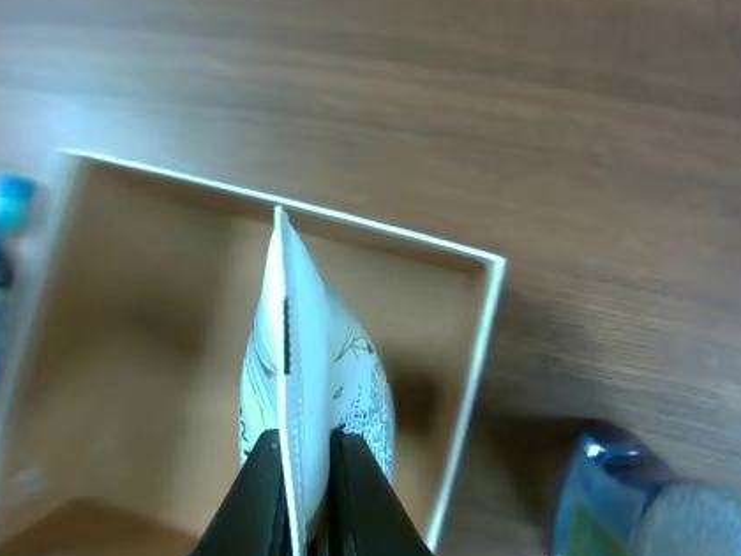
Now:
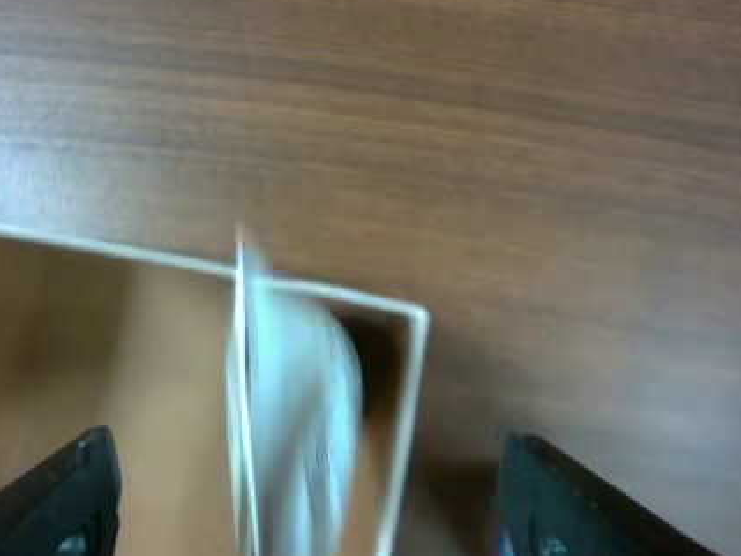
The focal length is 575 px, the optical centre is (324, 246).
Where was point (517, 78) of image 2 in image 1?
[603, 58]
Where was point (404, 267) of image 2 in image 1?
[483, 231]
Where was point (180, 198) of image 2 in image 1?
[282, 158]
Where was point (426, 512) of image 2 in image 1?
[488, 463]
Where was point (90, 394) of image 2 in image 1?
[195, 326]
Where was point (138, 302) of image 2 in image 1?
[240, 249]
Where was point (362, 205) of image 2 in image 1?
[447, 172]
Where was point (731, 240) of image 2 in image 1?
out of view
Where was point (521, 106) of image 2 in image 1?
[604, 85]
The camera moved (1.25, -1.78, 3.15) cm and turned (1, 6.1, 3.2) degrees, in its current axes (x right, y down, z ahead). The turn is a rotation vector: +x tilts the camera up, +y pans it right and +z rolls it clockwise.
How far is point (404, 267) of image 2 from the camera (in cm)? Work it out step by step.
Match in image 1: (483, 231)
Lens distortion: small
Corrected for the turn = (483, 231) rotated by (-1, -6.1, -3.2) degrees = (418, 234)
Shift in y = 234 - 267 = -33 px
Pixels from centre = 234 - 246 = -12 px
Depth = (focal length * move down - pixels from centre * move ahead) / shift = (575 * (-1.78) - (-12) * 3.15) / (-33) = (-1023.5 - (-37.8)) / (-33) = -985.7 / (-33) = 29.9 cm
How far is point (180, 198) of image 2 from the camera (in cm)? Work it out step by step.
Match in image 1: (282, 158)
Lens distortion: small
Corrected for the turn = (282, 158) rotated by (-1, -6.1, -3.2) degrees = (215, 171)
Shift in x = 215 - 180 = 35 px
Pixels from centre = 215 - 324 = -109 px
Depth = (focal length * move right - pixels from centre * move ahead) / shift = (575 * 1.25 - (-109) * 3.15) / 35 = (718.75 - (-343.35)) / 35 = 1062.1 / 35 = 30.3 cm
